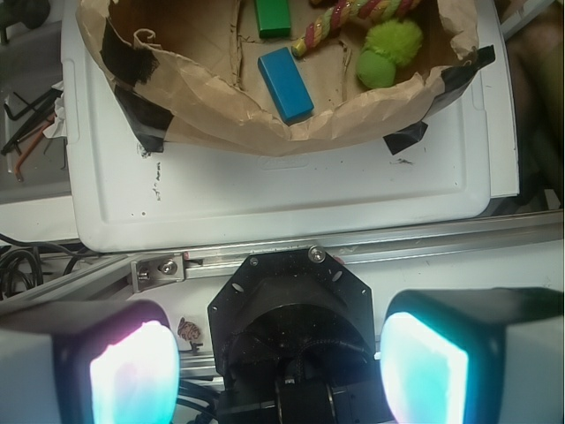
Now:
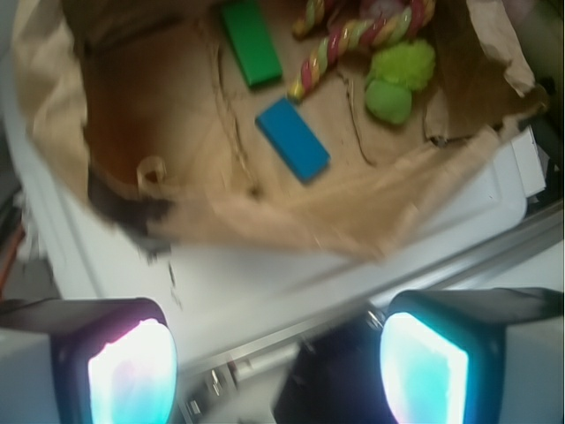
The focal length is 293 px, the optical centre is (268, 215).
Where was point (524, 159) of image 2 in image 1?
[498, 159]
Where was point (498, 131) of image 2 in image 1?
[425, 77]
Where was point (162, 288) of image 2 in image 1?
[148, 179]
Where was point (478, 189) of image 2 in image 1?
[443, 172]
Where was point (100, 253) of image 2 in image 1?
[107, 139]
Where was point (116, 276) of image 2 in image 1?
[114, 162]
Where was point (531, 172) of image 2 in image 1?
[506, 175]
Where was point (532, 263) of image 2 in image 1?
[484, 257]
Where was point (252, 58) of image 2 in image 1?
[270, 12]
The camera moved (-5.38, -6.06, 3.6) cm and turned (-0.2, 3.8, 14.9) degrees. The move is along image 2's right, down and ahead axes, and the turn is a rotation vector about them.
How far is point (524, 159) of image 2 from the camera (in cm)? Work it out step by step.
In image 1: (498, 159)
Lens distortion: too large to triangulate
Depth: about 26.0 cm
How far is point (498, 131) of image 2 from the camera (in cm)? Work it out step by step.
In image 1: (425, 77)
Lens distortion: too large to triangulate
Depth: about 13.3 cm
